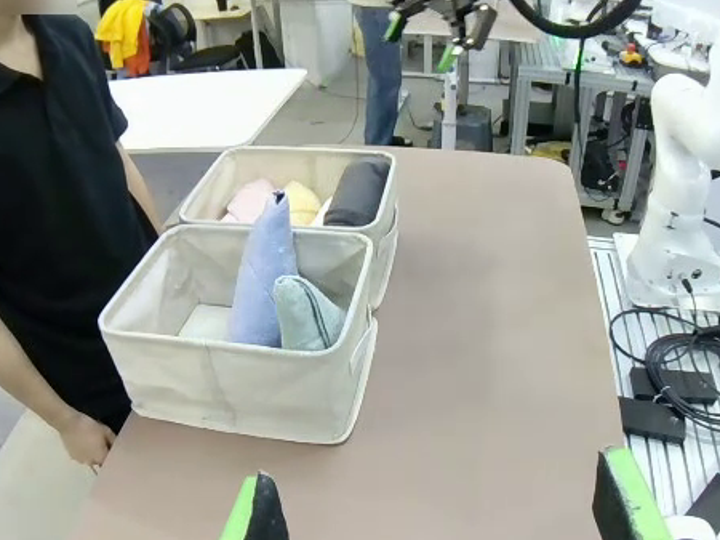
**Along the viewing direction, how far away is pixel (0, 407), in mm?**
Around 1808mm.

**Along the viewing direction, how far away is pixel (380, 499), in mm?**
Around 569mm.

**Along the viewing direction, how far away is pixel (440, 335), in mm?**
Around 760mm.

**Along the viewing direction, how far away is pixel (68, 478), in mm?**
Around 1561mm.

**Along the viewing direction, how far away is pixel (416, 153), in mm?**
Around 1192mm.

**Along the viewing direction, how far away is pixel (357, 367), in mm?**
Around 652mm.

